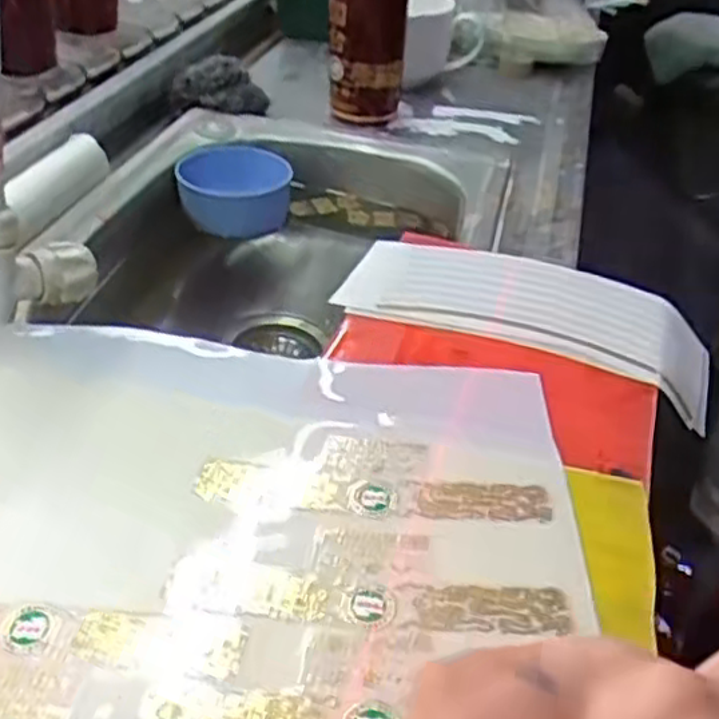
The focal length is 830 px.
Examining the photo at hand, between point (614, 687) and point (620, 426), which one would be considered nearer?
point (614, 687)

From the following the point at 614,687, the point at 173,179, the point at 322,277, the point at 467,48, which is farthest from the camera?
the point at 467,48

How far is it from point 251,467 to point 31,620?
13.2 cm

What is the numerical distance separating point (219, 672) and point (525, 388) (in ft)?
0.86

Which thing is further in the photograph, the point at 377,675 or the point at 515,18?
the point at 515,18

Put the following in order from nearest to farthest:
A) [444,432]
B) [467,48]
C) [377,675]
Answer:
[377,675] → [444,432] → [467,48]

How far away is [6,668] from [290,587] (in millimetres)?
127

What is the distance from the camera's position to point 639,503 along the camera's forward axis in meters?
0.46

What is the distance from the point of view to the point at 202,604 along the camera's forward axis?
1.281 feet

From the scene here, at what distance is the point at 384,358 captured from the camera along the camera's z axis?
0.55m

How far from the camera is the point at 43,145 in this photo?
0.72m

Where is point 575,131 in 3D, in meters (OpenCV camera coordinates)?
(0.235, -0.248, 0.894)

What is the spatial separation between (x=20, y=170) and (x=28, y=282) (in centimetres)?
23.5

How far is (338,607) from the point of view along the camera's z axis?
1.284 ft

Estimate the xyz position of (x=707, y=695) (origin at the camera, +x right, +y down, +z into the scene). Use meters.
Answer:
(0.077, 0.075, 0.184)

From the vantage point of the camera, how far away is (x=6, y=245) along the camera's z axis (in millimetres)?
507

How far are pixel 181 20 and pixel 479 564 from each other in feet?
2.93

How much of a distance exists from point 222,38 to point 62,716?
1111 millimetres

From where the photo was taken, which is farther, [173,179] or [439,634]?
[173,179]

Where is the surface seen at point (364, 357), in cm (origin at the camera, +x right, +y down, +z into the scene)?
(0.3, -0.1, 55.1)

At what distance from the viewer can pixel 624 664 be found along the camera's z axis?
194mm

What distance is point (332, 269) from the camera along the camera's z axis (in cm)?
87.9

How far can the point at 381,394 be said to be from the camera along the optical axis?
516 mm
